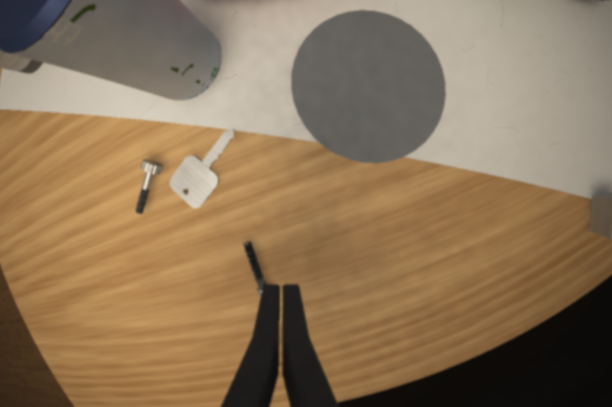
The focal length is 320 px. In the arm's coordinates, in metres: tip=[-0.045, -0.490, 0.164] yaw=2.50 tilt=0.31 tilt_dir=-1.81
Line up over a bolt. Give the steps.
Bolt: at (254, 266)
Where the gripper would land: (299, 239)
Error right in the picture ~ -0.027 m
Error up in the picture ~ -0.017 m
Picture right, in the arm's axes = (cos(yaw), sin(yaw)) = (cos(2.50), sin(2.50)) = (-0.801, 0.598)
Picture up, in the arm's axes = (-sin(yaw), cos(yaw)) = (-0.598, -0.801)
Move = error right * picture right + error up * picture up = -0.027 * (-0.801, 0.598) + (-0.017) * (-0.598, -0.801) = (0.032, -0.003) m
New position = tip + move = (-0.045, -0.490) + (0.032, -0.003) = (-0.013, -0.493) m
Length of the move = sqrt(0.032**2 + (-0.003)**2) = 0.032 m
Lined up to begin with (within 0.02 m)? 0.032 >= 0.02, so no
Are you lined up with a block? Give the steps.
Block: at (611, 214)
Where the gripper would land: (299, 239)
Error right in the picture ~ 0.233 m
Error up in the picture ~ 0.018 m
Picture right, in the arm's axes = (cos(yaw), sin(yaw)) = (cos(2.50), sin(2.50)) = (-0.801, 0.598)
Picture up, in the arm's axes = (-sin(yaw), cos(yaw)) = (-0.598, -0.801)
Move = error right * picture right + error up * picture up = 0.233 * (-0.801, 0.598) + 0.018 * (-0.598, -0.801) = (-0.197, 0.125) m
New position = tip + move = (-0.045, -0.490) + (-0.197, 0.125) = (-0.242, -0.365) m
Length of the move = sqrt((-0.197)**2 + 0.125**2) = 0.233 m
Lined up (within 0.02 m)? 0.233 >= 0.02, so no
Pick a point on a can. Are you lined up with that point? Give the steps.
Can: at (98, 12)
Where the gripper would land: (299, 239)
Error right in the picture ~ -0.052 m
Error up in the picture ~ 0.100 m
Picture right, in the arm's axes = (cos(yaw), sin(yaw)) = (cos(2.50), sin(2.50)) = (-0.801, 0.598)
Picture up, in the arm's axes = (-sin(yaw), cos(yaw)) = (-0.598, -0.801)
Move = error right * picture right + error up * picture up = -0.052 * (-0.801, 0.598) + 0.100 * (-0.598, -0.801) = (-0.018, -0.111) m
New position = tip + move = (-0.045, -0.490) + (-0.018, -0.111) = (-0.063, -0.601) m
Length of the move = sqrt((-0.018)**2 + (-0.111)**2) = 0.112 m
Lined up (within 0.02 m)? 0.112 >= 0.02, so no
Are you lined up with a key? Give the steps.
Key: at (199, 174)
Where the gripper would land: (299, 239)
Error right in the picture ~ -0.063 m
Error up in the picture ~ 0.041 m
Picture right, in the arm's axes = (cos(yaw), sin(yaw)) = (cos(2.50), sin(2.50)) = (-0.801, 0.598)
Picture up, in the arm's axes = (-sin(yaw), cos(yaw)) = (-0.598, -0.801)
Move = error right * picture right + error up * picture up = -0.063 * (-0.801, 0.598) + 0.041 * (-0.598, -0.801) = (0.026, -0.071) m
New position = tip + move = (-0.045, -0.490) + (0.026, -0.071) = (-0.019, -0.561) m
Length of the move = sqrt(0.026**2 + (-0.071)**2) = 0.076 m
Lined up (within 0.02 m)? 0.076 >= 0.02, so no
